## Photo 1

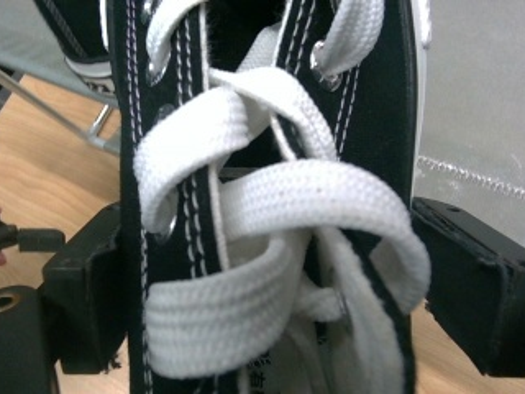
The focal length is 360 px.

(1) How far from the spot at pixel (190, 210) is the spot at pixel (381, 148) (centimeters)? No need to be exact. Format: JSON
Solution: {"answer_cm": 4}
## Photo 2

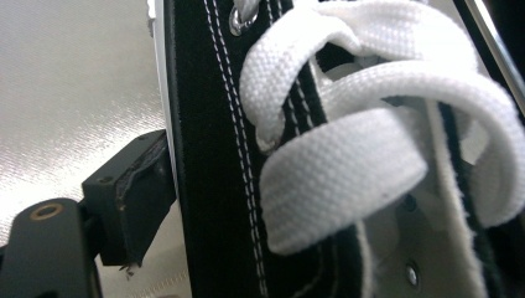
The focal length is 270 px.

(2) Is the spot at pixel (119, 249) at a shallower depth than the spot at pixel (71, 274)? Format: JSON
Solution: {"answer": false}
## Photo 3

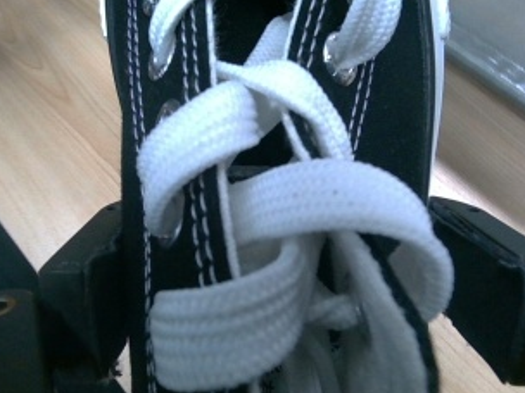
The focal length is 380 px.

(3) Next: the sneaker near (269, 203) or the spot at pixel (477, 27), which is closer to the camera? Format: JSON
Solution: {"answer": "sneaker near (269, 203)"}
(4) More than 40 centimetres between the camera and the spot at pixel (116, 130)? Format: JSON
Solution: {"answer": false}
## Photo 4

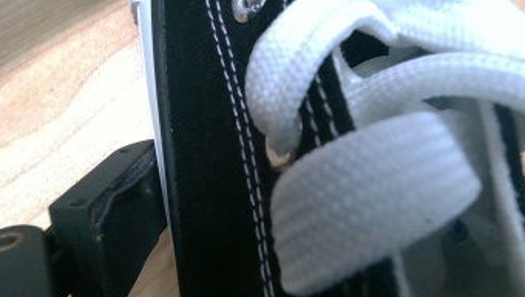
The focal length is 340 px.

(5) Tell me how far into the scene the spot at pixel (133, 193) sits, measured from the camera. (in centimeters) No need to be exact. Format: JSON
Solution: {"answer_cm": 8}
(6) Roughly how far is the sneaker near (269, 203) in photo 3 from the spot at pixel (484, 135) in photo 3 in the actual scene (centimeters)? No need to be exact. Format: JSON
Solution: {"answer_cm": 23}
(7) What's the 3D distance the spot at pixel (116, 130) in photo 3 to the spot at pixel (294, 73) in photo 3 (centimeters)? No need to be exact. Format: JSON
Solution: {"answer_cm": 24}
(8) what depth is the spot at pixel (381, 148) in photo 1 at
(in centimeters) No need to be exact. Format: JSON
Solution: {"answer_cm": 8}
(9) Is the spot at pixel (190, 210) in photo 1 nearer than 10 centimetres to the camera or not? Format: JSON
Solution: {"answer": true}
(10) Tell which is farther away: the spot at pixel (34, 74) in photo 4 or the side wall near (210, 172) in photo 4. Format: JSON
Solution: {"answer": "spot at pixel (34, 74) in photo 4"}
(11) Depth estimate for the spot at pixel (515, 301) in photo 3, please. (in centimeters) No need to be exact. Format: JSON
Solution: {"answer_cm": 7}
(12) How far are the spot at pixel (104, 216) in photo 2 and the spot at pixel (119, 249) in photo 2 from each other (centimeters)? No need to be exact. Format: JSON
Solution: {"answer_cm": 1}
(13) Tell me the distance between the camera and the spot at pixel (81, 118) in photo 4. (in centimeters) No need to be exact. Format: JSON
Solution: {"answer_cm": 11}
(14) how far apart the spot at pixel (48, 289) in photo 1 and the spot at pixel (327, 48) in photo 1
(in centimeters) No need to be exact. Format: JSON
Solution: {"answer_cm": 7}
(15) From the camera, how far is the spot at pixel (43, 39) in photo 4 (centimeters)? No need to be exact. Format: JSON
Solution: {"answer_cm": 11}
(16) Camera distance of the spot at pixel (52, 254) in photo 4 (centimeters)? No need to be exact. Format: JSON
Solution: {"answer_cm": 7}
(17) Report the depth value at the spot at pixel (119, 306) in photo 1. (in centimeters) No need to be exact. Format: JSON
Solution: {"answer_cm": 7}
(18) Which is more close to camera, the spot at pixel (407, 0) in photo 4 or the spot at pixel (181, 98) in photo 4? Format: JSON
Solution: {"answer": "spot at pixel (407, 0) in photo 4"}
